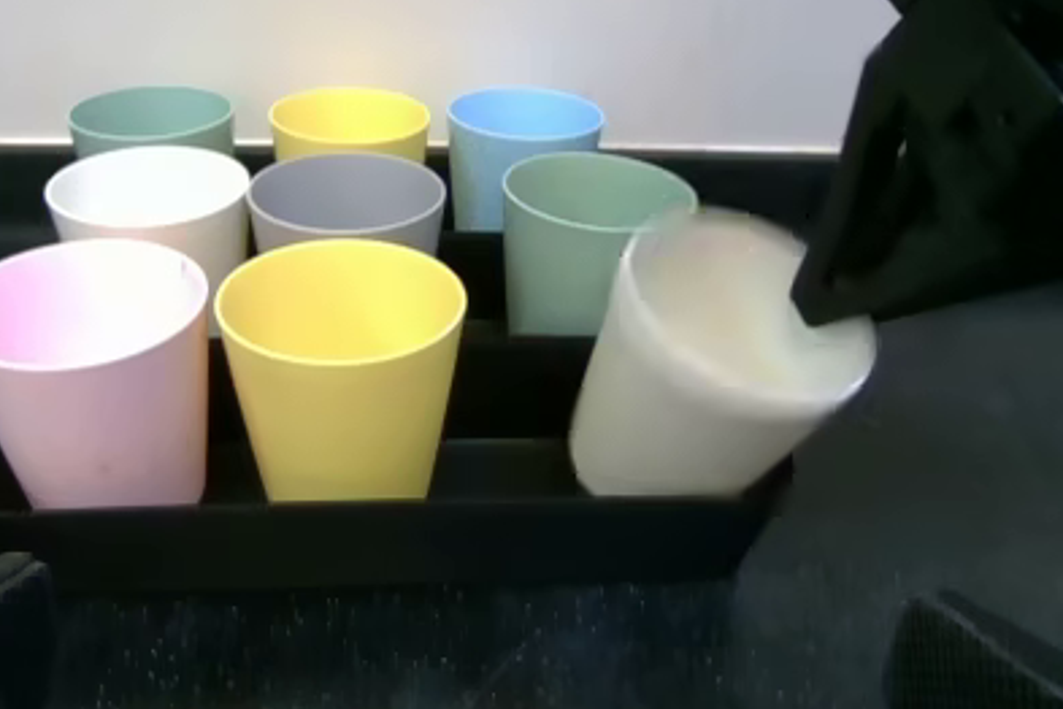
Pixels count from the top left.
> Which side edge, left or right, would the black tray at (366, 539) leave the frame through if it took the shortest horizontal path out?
left
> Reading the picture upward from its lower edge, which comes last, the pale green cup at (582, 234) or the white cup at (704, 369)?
the pale green cup
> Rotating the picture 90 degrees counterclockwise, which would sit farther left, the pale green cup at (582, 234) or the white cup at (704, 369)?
the pale green cup
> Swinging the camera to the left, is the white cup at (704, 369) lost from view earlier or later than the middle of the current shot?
earlier
